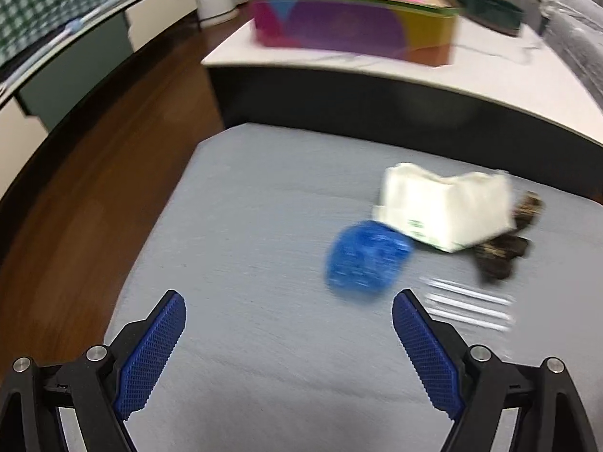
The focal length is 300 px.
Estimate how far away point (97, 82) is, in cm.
91.1
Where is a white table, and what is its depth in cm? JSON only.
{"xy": [506, 73], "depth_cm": 27.4}
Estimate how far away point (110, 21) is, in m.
0.847
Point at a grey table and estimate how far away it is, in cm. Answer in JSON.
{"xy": [252, 237], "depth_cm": 28.8}
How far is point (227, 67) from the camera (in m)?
0.317
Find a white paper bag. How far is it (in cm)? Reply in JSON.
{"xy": [446, 205], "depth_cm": 26.8}
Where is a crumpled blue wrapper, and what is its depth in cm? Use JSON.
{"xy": [365, 261], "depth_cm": 22.4}
